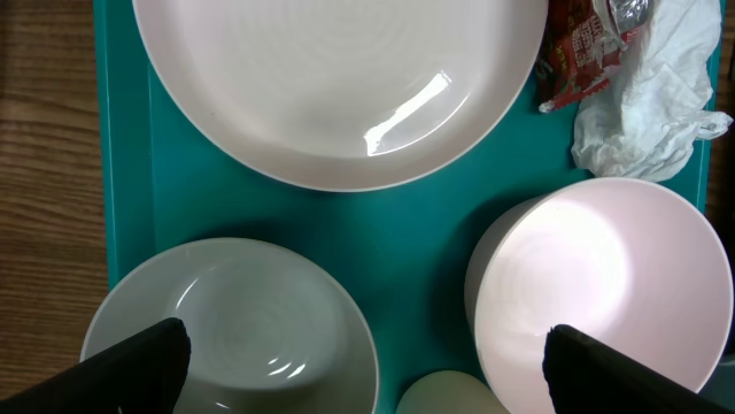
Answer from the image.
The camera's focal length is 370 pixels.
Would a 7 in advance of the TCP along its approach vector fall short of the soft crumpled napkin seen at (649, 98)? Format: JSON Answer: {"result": false}
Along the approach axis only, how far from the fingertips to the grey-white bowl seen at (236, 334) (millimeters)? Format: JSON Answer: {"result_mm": 74}
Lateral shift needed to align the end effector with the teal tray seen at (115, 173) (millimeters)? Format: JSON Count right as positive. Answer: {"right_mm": -117}
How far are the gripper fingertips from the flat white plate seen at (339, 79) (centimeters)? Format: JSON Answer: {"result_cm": 13.4}
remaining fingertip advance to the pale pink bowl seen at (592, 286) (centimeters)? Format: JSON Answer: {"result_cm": 9.6}
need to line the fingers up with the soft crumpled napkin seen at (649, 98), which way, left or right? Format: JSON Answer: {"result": "right"}
